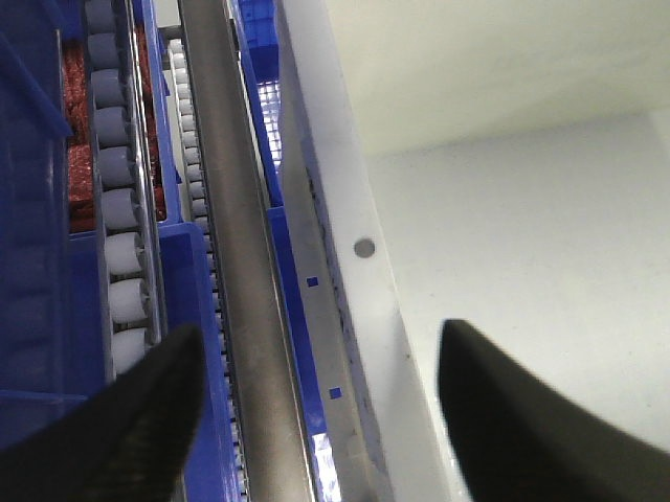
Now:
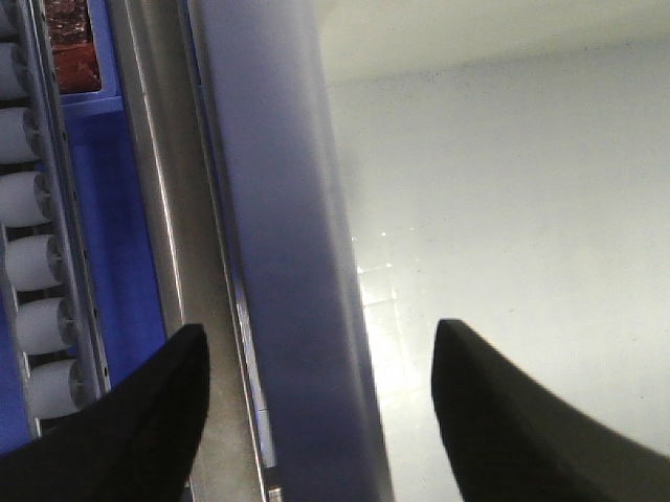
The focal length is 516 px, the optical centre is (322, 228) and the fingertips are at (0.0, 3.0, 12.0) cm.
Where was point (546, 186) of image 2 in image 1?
[529, 227]
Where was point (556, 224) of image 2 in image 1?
[542, 256]
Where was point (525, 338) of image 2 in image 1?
[530, 351]
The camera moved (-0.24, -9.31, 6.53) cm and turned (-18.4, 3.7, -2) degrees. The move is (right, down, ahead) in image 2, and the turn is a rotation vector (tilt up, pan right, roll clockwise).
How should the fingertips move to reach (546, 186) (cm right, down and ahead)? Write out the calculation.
Same point in image 1: (529, 227)
Lens distortion: small
With the camera's turn undone = (529, 227) rotated by (18.4, -3.7, 2) degrees = (503, 64)
Disparity in y = 64 - 186 = -122 px
Pixels from centre = 64 - 228 = -164 px
Depth = (focal length × move down - pixels from centre × move ahead) / disparity = (516 × (-9.31) - (-164) × 6.53) / (-122) = (-4803.96 - (-1070.92)) / (-122) = -3733.04 / (-122) = 30.6 cm
Right of the camera = (x - centre x) × depth / focal length = (546 - 322) × 30.6 / 516 = 13.3 cm
Down from the camera = (y - centre y) × depth / focal length = (186 - 228) × 30.6 / 516 = -2.5 cm
From the fingertips = (right, down, depth) - fingertips = (13.3, -2.5, 30.6) - (0.0, 3.0, 12.0) = (13.3, -5.5, 18.6) cm
Between the fingers? no
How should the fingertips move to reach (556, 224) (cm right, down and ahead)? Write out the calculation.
Same point in image 1: (542, 256)
Lens distortion: small
With the camera's turn undone = (542, 256) rotated by (18.4, -3.7, 2) degrees = (512, 96)
Disparity in y = 96 - 224 = -128 px
Pixels from centre = 96 - 228 = -132 px
Depth = (focal length × move down - pixels from centre × move ahead) / disparity = (516 × (-9.31) - (-132) × 6.53) / (-128) = (-4803.96 - (-861.96)) / (-128) = -3942 / (-128) = 30.8 cm
Right of the camera = (x - centre x) × depth / focal length = (556 - 322) × 30.8 / 516 = 14.0 cm
Down from the camera = (y - centre y) × depth / focal length = (224 - 228) × 30.8 / 516 = -0.2 cm
From the fingertips = (right, down, depth) - fingertips = (14.0, -0.2, 30.8) - (0.0, 3.0, 12.0) = (14.0, -3.2, 18.8) cm
Between the fingers? no
